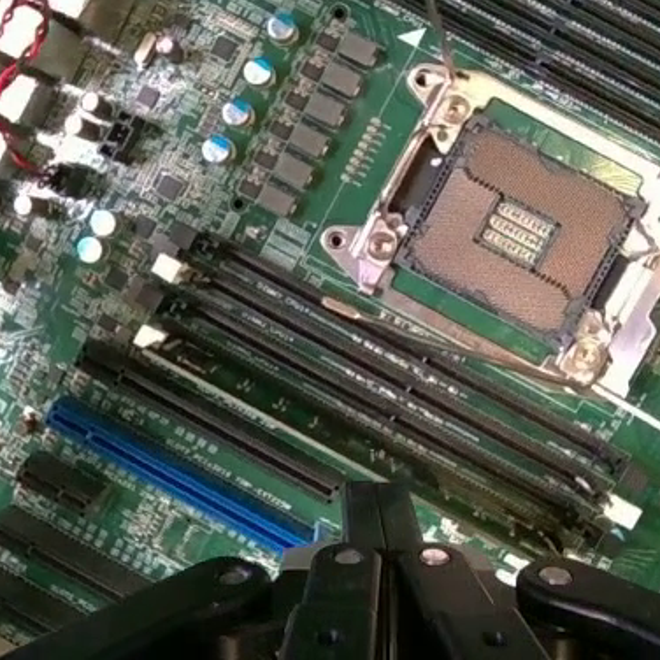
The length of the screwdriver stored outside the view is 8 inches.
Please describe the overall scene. A green circuit board fills most of the view, with a square socket in a metal frame at the upper right and long, dark slots running diagonally across the board. A blue slot and numerous small electronic components are on the left side. The black jaws of a gripper extend into view from the bottom.
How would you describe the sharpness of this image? Slightly soft and grainy
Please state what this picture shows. The picture shows a green computer circuit board viewed from above, with a dark gripper at the bottom edge.
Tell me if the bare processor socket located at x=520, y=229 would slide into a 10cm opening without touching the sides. Yes.
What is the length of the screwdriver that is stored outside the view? The screwdriver is 8 inches long.
